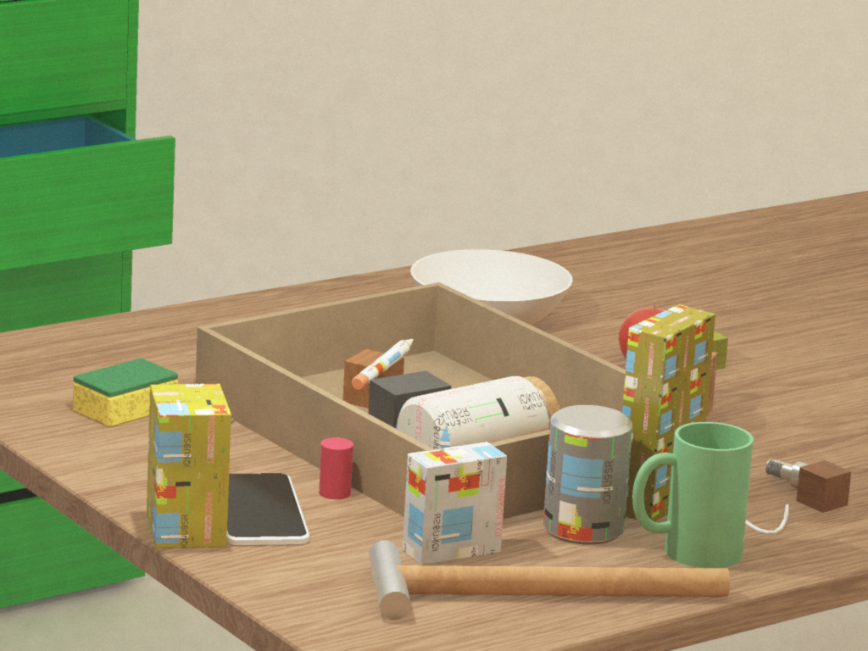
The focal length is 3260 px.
Does pixel [434, 311] appear closer to the camera than the hammer @ [531, 581] in this picture?
[a] Yes
[b] No
[b] No

Give me the depth of pixel [592, 514].
[a] 1.4 m
[b] 6.3 m
[c] 2.9 m
[c] 2.9 m

How far away does the box @ [188, 465] sit from the point where this was shot?
[a] 2.9 m
[b] 1.7 m
[a] 2.9 m

what depth is the phone @ [264, 511] at
[a] 1.6 m
[b] 3.0 m
[b] 3.0 m

